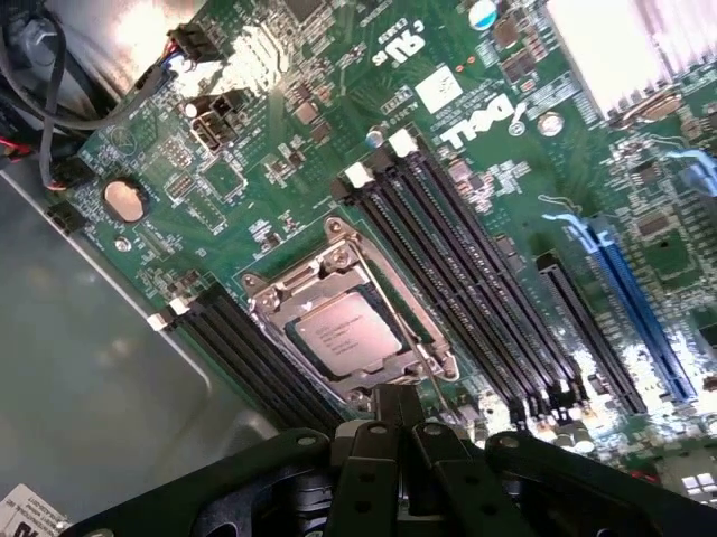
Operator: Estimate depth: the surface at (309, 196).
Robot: About 189 mm
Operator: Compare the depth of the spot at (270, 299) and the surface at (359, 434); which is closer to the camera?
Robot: The surface at (359, 434)
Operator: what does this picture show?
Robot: a black robot gripper is held over a green dell motherboard with a processor in its socket and several memory slots around it.
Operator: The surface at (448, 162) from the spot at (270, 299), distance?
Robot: About 104 mm
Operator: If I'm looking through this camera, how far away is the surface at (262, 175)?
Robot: About 189 mm
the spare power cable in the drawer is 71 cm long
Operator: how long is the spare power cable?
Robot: the spare power cable is 71 cm long.
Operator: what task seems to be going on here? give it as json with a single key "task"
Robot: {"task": "working on a computer motherboard, maybe assembling or taking apart its parts"}
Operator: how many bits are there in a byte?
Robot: eight bits
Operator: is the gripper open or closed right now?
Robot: it looks closed
